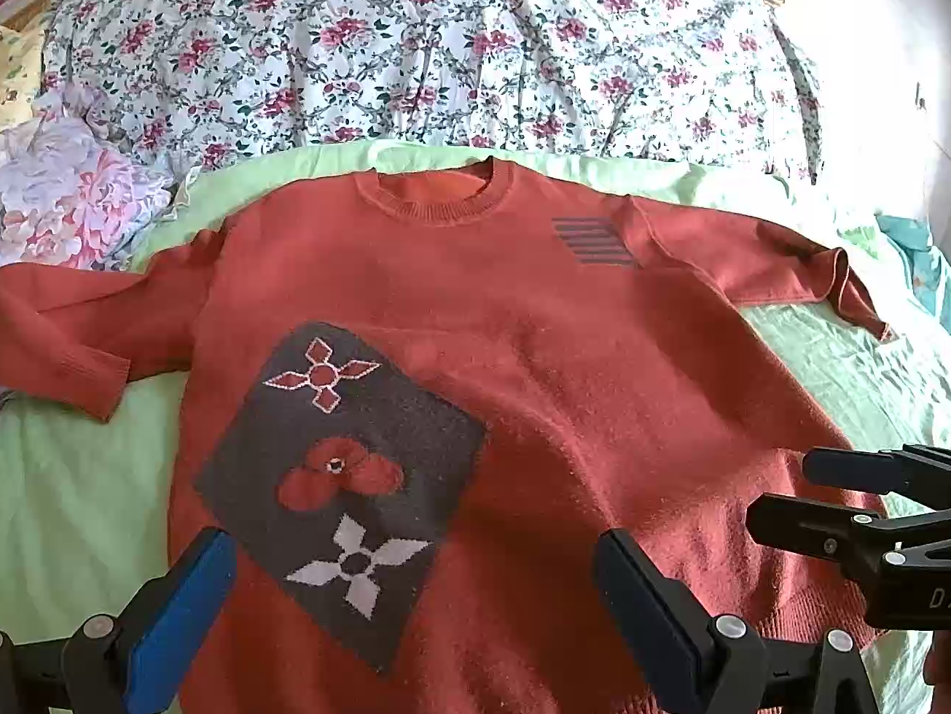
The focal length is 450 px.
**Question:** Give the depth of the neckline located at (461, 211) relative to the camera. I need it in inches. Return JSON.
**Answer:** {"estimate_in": 17.5}

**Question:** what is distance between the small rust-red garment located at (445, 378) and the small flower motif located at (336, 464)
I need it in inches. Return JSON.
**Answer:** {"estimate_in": 3.6}

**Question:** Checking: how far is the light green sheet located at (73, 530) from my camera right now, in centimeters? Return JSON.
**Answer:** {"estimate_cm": 21.7}

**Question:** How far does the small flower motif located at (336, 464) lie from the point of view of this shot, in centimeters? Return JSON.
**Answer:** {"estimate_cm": 25.4}

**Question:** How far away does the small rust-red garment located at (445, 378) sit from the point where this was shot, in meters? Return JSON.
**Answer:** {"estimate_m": 0.295}

